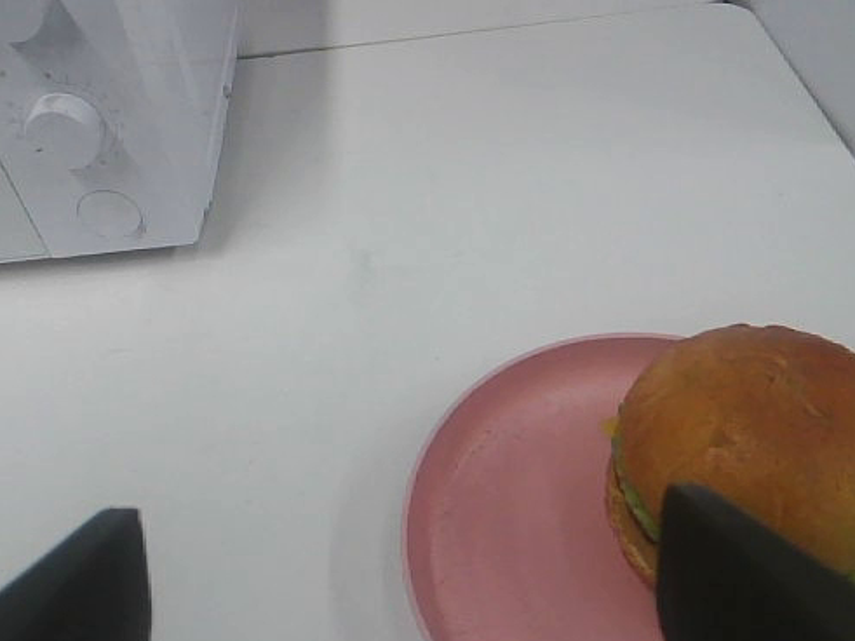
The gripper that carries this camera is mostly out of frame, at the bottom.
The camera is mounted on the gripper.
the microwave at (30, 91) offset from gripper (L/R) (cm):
18.0 left
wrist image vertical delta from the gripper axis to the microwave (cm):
3.1 up
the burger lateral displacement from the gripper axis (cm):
12.9 right
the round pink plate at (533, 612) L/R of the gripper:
right
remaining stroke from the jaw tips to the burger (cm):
16.8
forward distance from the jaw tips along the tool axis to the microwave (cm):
37.3
